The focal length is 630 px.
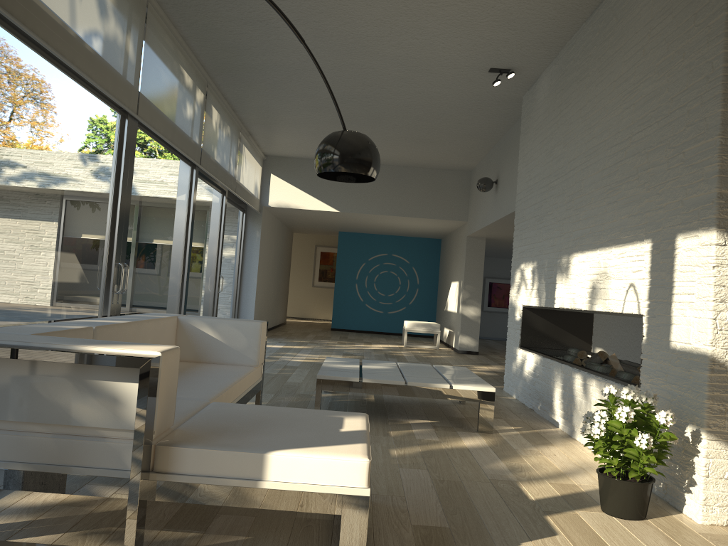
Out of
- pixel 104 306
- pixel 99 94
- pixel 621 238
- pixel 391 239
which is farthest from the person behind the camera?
pixel 391 239

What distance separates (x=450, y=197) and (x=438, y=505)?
8.19 meters

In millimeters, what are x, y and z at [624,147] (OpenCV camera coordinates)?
(1582, -713, 3828)

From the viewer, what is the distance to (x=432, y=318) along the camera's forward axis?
45.5 feet

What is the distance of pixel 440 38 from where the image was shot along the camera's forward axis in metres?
5.27

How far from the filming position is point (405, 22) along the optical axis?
5007 mm

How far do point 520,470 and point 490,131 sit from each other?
5490 millimetres

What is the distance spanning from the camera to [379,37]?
5334mm

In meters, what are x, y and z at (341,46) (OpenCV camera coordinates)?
(-0.20, -1.94, 5.60)

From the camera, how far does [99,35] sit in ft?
13.2

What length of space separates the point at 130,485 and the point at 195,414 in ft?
1.88

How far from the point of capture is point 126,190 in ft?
15.6

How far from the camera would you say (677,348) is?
3018mm

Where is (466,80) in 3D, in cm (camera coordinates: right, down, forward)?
(101, -182, 623)

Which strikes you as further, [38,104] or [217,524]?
[38,104]

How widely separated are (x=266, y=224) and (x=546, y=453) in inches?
312

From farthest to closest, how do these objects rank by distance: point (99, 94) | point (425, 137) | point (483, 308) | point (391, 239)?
point (483, 308) > point (391, 239) > point (425, 137) > point (99, 94)

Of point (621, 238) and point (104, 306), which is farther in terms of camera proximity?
point (104, 306)

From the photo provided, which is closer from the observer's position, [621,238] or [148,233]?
[621,238]

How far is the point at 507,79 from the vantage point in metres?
6.10

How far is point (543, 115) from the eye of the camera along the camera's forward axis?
5718 millimetres

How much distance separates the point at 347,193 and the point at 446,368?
573 centimetres

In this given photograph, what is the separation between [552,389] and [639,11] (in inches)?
107
